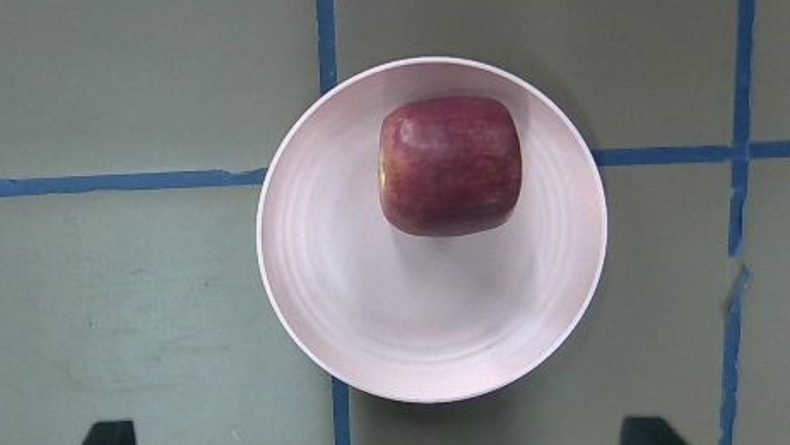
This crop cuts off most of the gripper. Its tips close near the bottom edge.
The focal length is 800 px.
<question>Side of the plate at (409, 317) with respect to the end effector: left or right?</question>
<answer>Right, judging by the image.</answer>
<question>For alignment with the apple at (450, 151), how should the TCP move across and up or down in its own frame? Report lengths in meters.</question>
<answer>Move 0.047 m right and 0.037 m up.</answer>
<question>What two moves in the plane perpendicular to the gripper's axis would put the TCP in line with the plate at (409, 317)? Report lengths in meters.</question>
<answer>Go 0.036 m right and 0.068 m down.</answer>
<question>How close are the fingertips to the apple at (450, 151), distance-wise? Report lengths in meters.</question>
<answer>My estimate: 0.247 m.</answer>
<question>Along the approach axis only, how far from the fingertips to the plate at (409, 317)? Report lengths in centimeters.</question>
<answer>31.2 cm forward.</answer>
